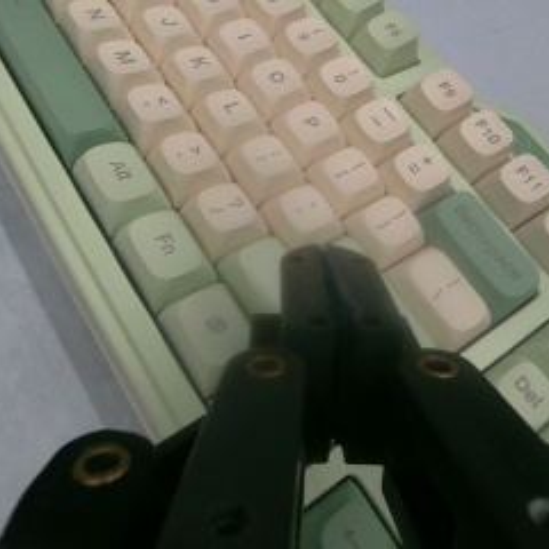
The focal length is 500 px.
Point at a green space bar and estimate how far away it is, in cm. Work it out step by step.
Pixel: (67, 101)
Opposite edges: (21, 86), (75, 56)
Span in the image = √((75 - 21)² + (86 - 56)²) = 62 px
Physical span ≈ 1.7 cm
Depth = focal length · physical span / span in the image = 500 · 1.7 / 62 = 13.7 cm
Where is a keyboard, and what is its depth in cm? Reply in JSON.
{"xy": [220, 131], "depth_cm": 13.8}
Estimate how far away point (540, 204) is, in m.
0.15
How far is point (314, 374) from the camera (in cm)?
8.0
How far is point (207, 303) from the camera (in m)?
0.11
